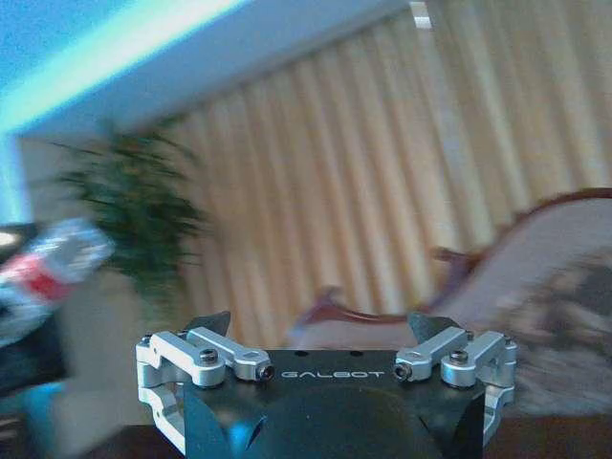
1. Guess how far the surface at column 532, row 375 is from the lens. Give it in feet. Just the number.
3.9
2. How far does the camera sit from the surface at column 367, row 142, in feet? Just the number.
7.4
3. What depth does the camera see the surface at column 69, row 316 at, in feet? Just the number.
6.7
4. Would you say the surface at column 512, row 20 or the surface at column 397, row 334 is farther from the camera?
surface at column 512, row 20
5. Estimate how far from the lens the surface at column 368, row 158 is. Give it in feet. Just the number.
7.4
6. what depth is the surface at column 259, row 269 at
Give it in feet. Just the number.
7.7
7. How far is the surface at column 397, row 334 located from the surface at column 367, row 142, in feet? Just the number.
3.8
